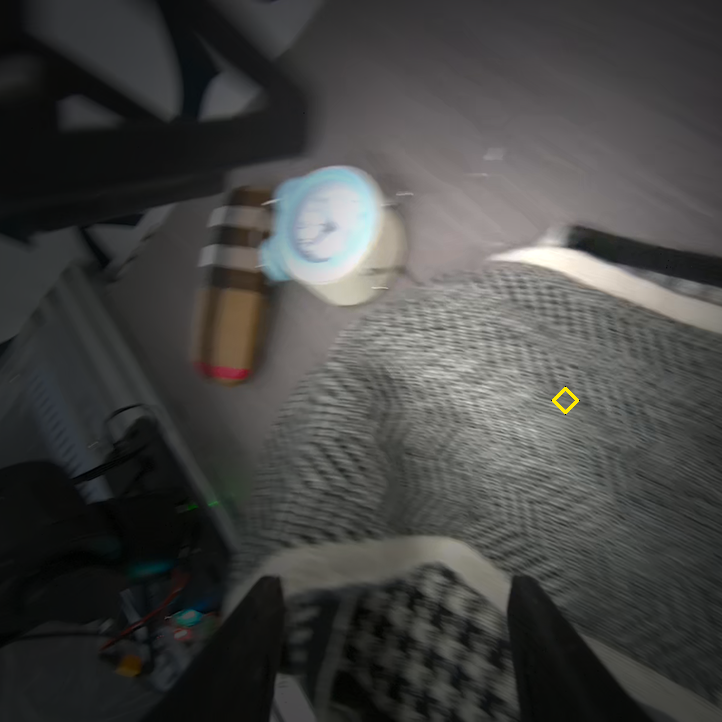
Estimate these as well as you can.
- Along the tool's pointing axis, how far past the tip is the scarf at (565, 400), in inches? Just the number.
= 5.9
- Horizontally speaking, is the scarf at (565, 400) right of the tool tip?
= yep
